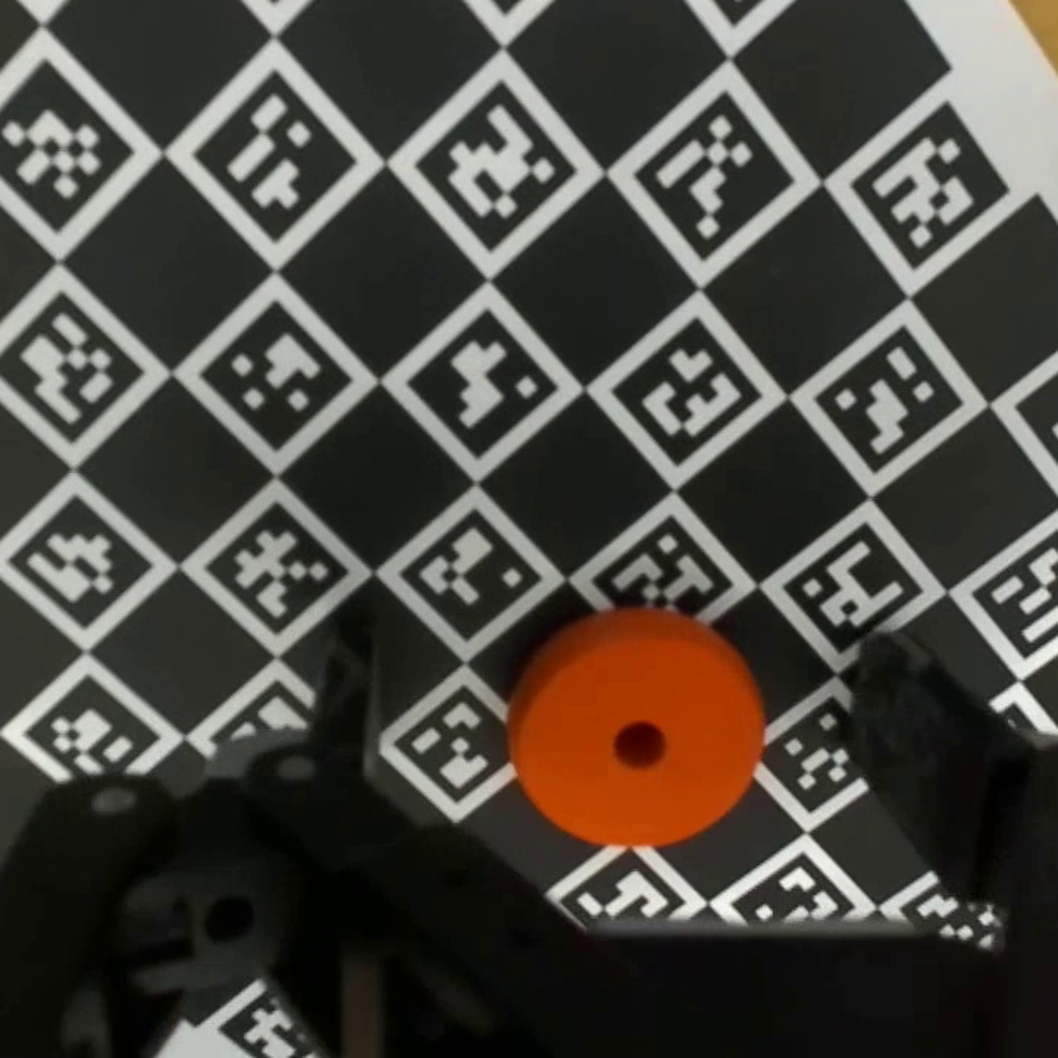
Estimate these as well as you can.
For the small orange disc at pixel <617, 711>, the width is 1.4 in.
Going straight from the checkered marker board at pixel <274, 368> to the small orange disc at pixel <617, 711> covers 2.7 in.
